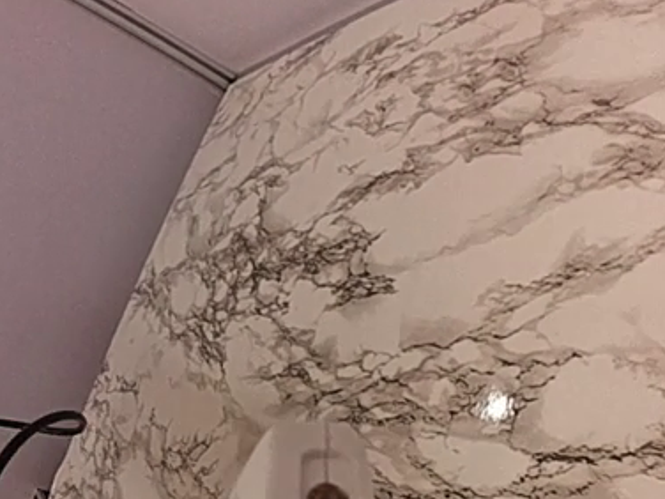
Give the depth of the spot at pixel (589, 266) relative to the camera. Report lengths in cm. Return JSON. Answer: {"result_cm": 29.2}
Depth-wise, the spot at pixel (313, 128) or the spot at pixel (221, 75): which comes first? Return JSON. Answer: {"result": "spot at pixel (313, 128)"}
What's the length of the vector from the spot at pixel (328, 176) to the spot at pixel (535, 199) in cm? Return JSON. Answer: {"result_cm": 24.0}
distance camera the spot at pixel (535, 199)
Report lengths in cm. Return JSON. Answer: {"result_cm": 34.2}
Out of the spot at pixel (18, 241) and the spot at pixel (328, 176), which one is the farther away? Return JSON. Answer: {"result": "spot at pixel (18, 241)"}
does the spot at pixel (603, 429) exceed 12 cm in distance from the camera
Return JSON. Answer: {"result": true}
